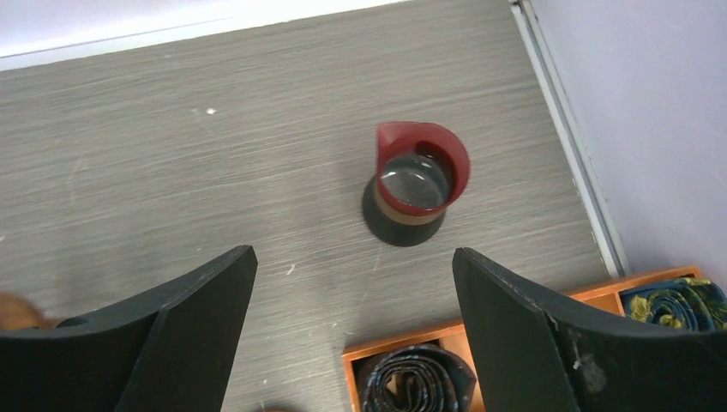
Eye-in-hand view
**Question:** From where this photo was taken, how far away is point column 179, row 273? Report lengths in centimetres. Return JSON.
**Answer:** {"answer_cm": 38.9}

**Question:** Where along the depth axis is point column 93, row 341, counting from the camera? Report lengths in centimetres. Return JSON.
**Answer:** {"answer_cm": 6.0}

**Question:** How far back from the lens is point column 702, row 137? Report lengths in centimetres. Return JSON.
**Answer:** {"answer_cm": 32.1}

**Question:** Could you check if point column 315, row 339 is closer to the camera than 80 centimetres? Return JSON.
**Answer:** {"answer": true}

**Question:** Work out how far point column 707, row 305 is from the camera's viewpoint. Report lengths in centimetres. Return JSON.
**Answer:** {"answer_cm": 32.2}

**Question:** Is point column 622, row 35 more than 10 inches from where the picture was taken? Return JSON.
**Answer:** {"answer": true}

